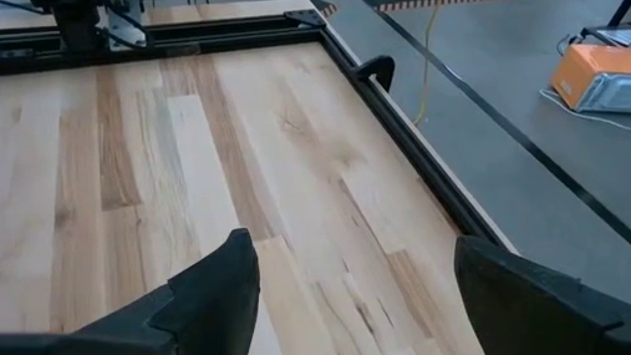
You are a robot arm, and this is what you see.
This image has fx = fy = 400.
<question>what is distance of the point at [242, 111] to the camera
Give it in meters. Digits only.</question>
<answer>0.557</answer>
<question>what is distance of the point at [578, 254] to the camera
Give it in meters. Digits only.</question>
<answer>1.486</answer>
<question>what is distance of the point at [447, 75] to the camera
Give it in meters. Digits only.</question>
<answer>2.320</answer>
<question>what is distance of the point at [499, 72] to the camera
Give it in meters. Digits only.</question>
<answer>2.394</answer>
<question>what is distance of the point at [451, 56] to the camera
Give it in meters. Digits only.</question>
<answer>2.493</answer>
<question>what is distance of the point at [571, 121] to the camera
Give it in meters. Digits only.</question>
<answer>2.104</answer>
